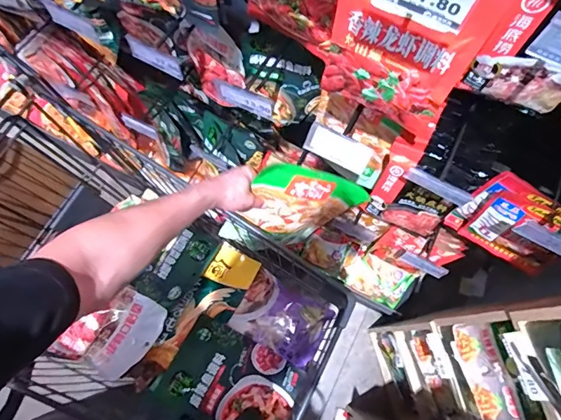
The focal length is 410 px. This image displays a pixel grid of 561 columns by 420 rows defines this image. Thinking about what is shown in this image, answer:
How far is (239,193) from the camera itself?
0.642 metres

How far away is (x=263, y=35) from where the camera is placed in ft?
2.479

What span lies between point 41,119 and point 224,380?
3.984ft

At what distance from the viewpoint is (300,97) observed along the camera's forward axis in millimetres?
860

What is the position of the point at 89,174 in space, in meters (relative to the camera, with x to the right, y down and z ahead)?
(-0.422, -0.077, 0.906)

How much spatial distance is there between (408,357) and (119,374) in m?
0.712

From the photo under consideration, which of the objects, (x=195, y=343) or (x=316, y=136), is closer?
(x=316, y=136)

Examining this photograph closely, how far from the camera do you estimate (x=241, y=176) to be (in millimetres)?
661

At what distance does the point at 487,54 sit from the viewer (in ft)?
1.704

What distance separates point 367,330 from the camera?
138.7 cm

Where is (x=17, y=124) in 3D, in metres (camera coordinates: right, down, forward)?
(-0.481, -0.157, 0.752)

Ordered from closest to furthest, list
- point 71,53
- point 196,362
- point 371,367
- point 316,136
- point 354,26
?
point 354,26 < point 316,136 < point 196,362 < point 71,53 < point 371,367

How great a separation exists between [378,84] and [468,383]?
2.001 ft

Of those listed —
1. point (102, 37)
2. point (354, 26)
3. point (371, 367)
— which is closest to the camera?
point (354, 26)

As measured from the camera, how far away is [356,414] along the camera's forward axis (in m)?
1.284

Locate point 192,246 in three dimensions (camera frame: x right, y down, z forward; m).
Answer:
(-0.200, 0.083, 0.928)

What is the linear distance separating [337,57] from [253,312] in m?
0.561

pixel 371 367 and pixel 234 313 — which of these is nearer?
pixel 234 313

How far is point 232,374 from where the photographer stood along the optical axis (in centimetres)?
82.9

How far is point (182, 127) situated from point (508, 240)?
83.6cm

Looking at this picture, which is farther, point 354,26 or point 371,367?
point 371,367

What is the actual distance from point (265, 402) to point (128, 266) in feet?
1.583

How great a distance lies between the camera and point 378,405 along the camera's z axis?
1281 millimetres
